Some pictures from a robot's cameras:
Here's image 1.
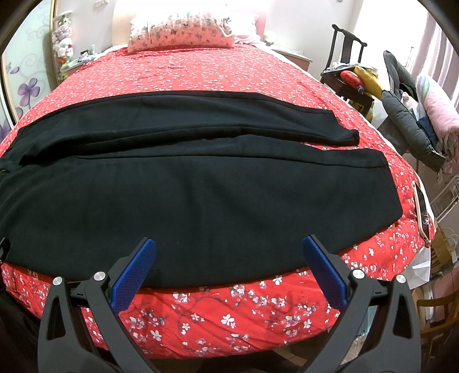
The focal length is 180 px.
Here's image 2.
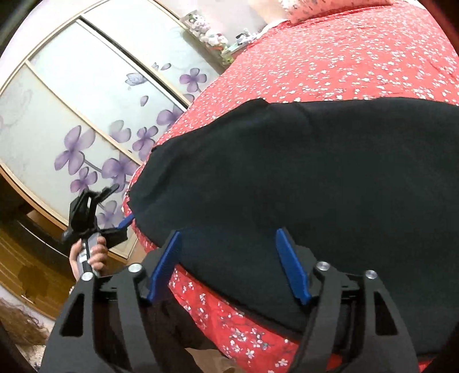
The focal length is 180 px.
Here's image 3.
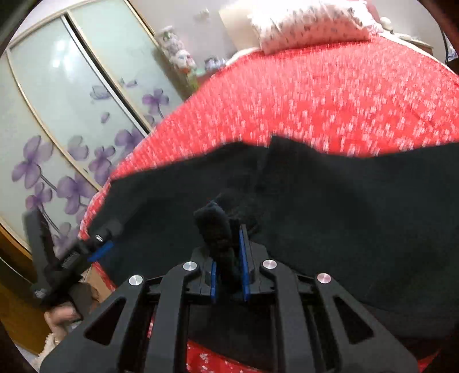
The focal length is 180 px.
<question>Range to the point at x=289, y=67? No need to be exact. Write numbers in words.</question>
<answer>fifty-five centimetres</answer>
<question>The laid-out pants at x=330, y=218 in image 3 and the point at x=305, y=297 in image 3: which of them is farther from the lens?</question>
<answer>the laid-out pants at x=330, y=218 in image 3</answer>
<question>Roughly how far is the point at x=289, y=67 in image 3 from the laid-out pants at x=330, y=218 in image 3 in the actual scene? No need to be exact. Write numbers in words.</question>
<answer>sixty-five centimetres</answer>
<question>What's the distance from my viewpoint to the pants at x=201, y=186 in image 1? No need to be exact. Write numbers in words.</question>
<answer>eighteen centimetres</answer>
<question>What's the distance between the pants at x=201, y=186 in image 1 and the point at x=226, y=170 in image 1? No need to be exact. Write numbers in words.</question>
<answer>four centimetres</answer>
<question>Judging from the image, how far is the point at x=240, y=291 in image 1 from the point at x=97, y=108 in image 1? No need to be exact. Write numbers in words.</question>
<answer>forty-four centimetres</answer>
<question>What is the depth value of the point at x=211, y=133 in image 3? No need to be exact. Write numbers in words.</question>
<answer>forty-one centimetres</answer>
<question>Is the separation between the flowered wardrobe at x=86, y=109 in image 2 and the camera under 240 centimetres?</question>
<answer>yes</answer>
